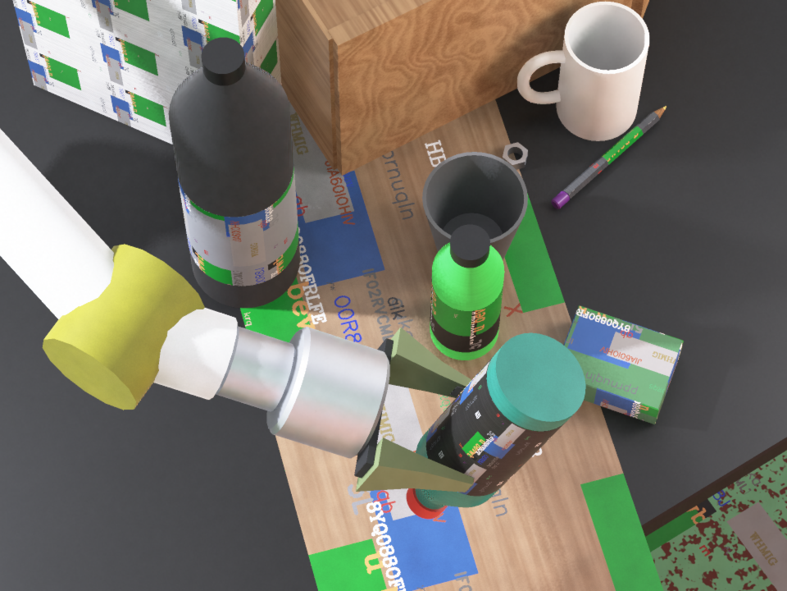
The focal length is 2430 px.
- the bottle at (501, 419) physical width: 0.06 m
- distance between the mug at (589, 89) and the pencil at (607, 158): 0.08 m
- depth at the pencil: 2.00 m
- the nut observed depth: 2.01 m
